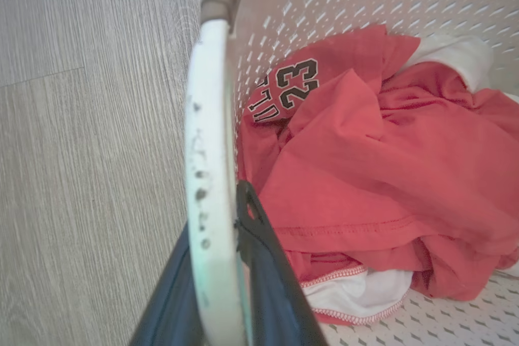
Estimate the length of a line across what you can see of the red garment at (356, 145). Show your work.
True span ≈ 21.1 cm
Opposite edges: (271, 71), (495, 268)
Apparent span = sqrt((495 - 271)^2 + (268 - 71)^2) = 298 px
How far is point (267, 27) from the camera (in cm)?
14.5
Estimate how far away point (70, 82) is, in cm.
25.1
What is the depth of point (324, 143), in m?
0.137
